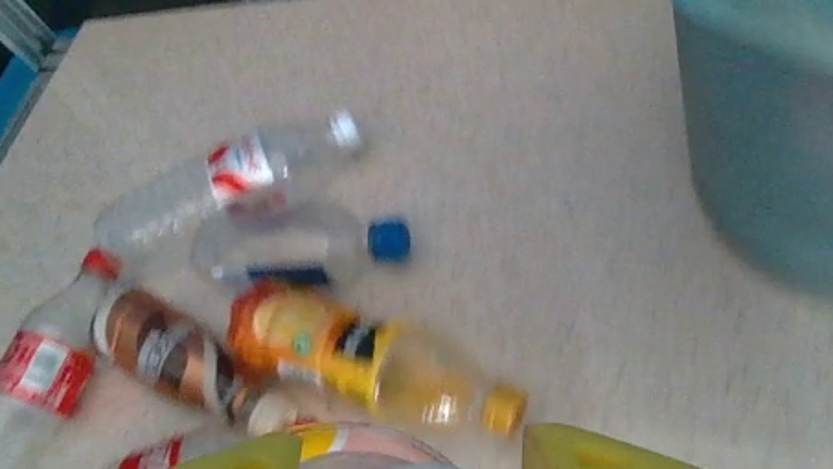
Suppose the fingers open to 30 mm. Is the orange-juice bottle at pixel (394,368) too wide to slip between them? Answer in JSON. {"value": true}
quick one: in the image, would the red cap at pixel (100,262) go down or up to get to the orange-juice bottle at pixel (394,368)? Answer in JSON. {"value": "down"}
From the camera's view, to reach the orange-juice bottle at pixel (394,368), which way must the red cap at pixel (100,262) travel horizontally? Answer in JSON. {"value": "right"}
